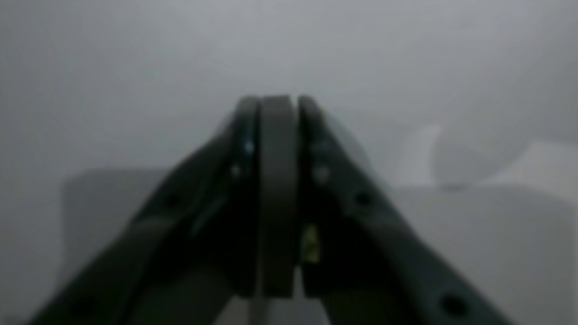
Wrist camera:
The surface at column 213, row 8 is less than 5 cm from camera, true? no
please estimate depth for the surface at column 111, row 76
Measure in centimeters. About 12.6 cm.
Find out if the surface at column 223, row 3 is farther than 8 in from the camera no
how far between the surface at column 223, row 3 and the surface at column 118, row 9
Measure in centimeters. My estimate is 2.9 cm.
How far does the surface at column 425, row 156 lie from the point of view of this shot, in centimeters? Roughly 11.9 cm from the viewpoint.
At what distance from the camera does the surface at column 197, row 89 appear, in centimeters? I'd estimate 12.3 cm.
